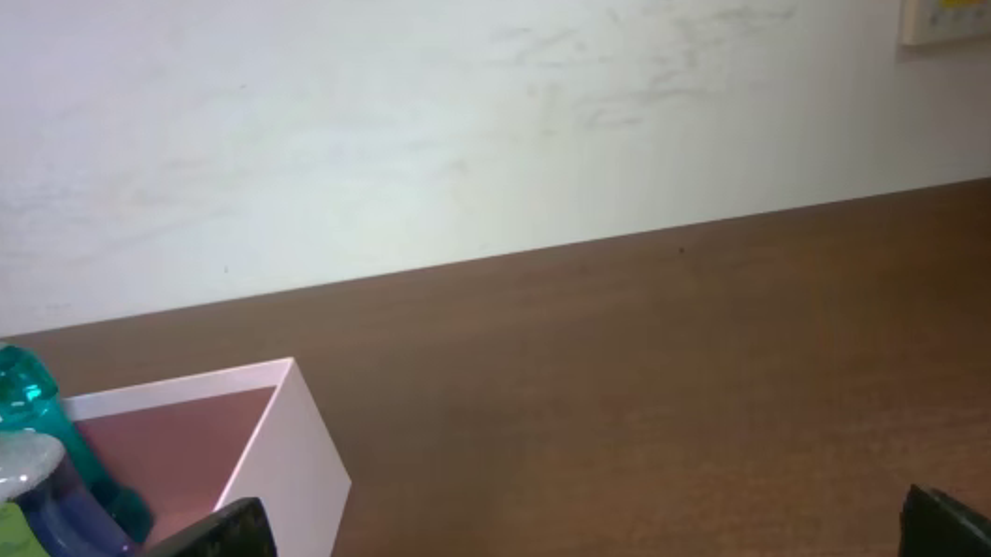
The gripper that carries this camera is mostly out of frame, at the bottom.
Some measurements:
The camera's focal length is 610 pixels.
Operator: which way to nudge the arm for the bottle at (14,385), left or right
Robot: It's left for the bottle at (14,385).
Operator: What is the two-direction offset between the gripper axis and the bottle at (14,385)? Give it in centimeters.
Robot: Go 26.6cm left and 8.3cm down.
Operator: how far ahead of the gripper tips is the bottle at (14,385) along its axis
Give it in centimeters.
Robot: Roughly 17.4cm ahead of the tips.
